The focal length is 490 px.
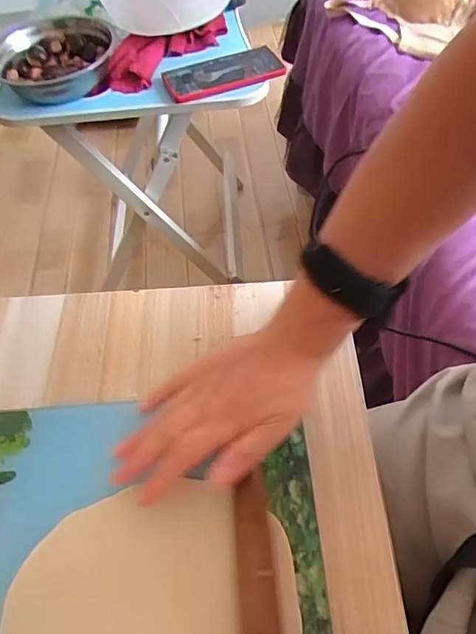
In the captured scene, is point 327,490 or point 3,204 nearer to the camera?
point 327,490

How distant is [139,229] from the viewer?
97.8 centimetres

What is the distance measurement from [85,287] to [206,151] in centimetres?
48.5

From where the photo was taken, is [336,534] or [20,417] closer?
[336,534]

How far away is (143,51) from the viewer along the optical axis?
74.5 centimetres

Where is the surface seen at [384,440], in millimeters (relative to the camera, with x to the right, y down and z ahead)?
(122, 103, 407)

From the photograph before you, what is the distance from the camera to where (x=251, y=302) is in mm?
444

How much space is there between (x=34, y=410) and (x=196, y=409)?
145 millimetres

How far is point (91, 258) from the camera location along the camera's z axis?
1303mm

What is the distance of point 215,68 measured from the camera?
27.79 inches

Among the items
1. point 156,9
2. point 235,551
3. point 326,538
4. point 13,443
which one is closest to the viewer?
point 235,551

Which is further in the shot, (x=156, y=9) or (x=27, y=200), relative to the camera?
(x=27, y=200)

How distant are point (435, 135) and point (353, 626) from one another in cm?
29.5

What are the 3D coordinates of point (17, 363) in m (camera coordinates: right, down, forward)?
(-0.189, 0.040, 0.414)

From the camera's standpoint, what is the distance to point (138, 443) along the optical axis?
34.0cm

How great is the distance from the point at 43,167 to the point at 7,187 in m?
0.140

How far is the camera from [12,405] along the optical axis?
394 mm

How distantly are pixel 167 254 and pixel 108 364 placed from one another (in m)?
1.011

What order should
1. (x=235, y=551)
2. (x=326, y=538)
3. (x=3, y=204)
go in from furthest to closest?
(x=3, y=204) > (x=326, y=538) > (x=235, y=551)

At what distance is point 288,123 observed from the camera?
1.190 meters

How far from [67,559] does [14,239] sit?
120.9 cm

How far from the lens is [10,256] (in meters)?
1.316

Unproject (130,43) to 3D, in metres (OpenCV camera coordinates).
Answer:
(-0.160, -0.409, 0.737)
